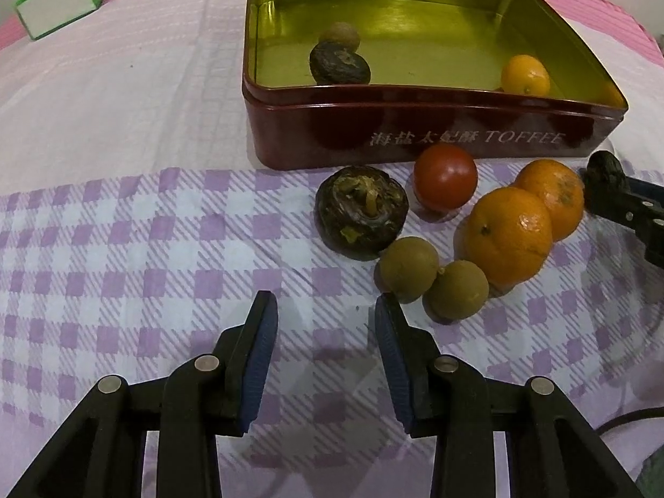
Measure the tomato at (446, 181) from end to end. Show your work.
Physical span ≈ 3.0 cm
Opposite edges: (420, 154), (467, 202)
Span in the image = sqrt((467 - 420)^2 + (202 - 154)^2) = 67 px
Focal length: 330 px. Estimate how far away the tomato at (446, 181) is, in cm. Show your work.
Distance from the camera = focal length * physical span / span in the image = 330 * 3.0 / 67 = 14.8 cm
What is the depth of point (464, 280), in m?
0.117
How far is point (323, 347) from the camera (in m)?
0.126
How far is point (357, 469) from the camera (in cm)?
10.4
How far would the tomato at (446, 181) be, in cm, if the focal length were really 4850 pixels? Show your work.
Distance from the camera = focal length * physical span / span in the image = 4850 * 3.0 / 67 = 217.2 cm
